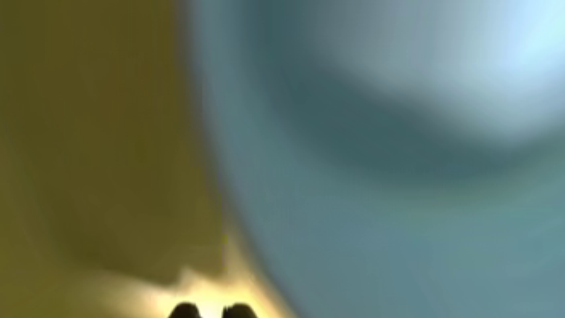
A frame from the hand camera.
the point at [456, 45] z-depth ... 119 mm.
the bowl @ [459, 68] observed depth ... 121 mm.
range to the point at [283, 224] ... 117 mm.
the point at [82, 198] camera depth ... 102 mm.
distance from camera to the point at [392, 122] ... 120 mm.
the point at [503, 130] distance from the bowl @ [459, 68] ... 20 mm.
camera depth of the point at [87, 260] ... 106 mm.
